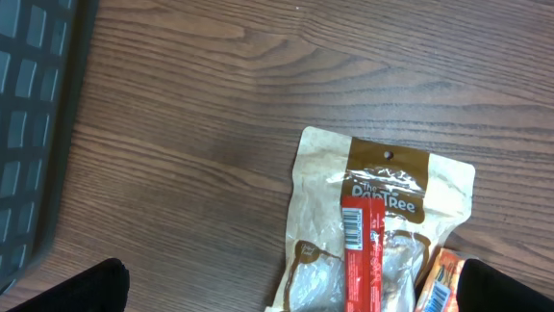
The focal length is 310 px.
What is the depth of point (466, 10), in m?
0.265
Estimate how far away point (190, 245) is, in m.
0.293
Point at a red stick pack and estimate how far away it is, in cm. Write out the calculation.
Position in the image: (362, 209)
Opposite edges: (345, 267), (381, 267)
Apparent span = 381 - 345 = 36 px
Actual span ≈ 2.8 cm
Depth = focal length * actual span / apparent span = 310 * 2.8 / 36 = 24.1 cm
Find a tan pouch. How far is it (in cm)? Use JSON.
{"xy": [345, 166], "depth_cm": 26.5}
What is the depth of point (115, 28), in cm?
28.2
